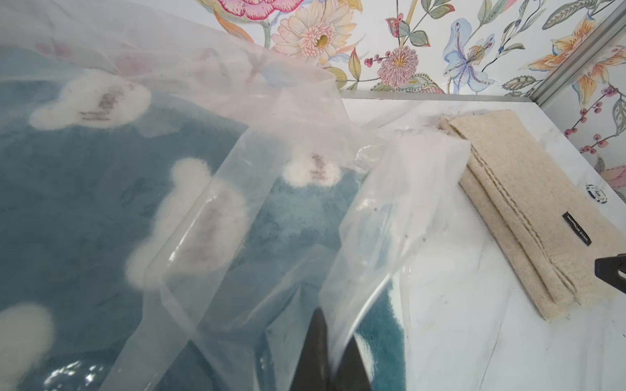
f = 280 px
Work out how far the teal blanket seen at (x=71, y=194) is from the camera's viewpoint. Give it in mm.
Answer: around 154 mm
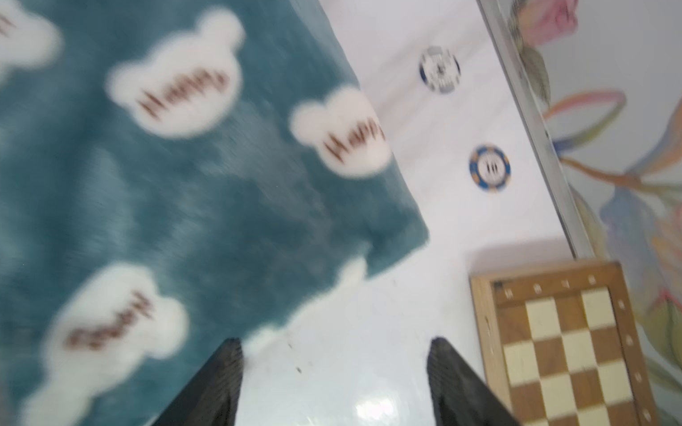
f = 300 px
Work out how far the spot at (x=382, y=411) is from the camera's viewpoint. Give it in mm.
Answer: around 245 mm
